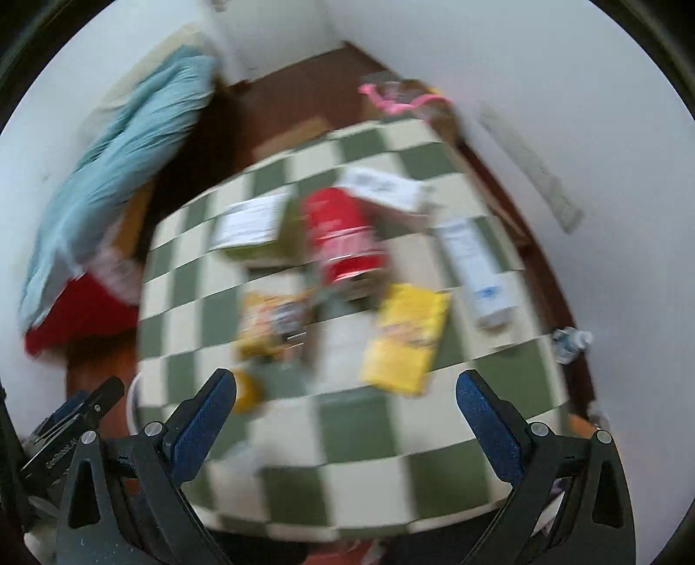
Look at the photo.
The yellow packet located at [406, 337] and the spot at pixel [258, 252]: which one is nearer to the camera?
yellow packet located at [406, 337]

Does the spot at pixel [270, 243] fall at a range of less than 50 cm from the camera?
yep

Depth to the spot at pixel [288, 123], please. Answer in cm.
121.9

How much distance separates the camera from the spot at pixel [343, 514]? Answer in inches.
7.9

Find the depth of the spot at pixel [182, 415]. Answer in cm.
7.0

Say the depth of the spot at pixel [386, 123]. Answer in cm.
37.4

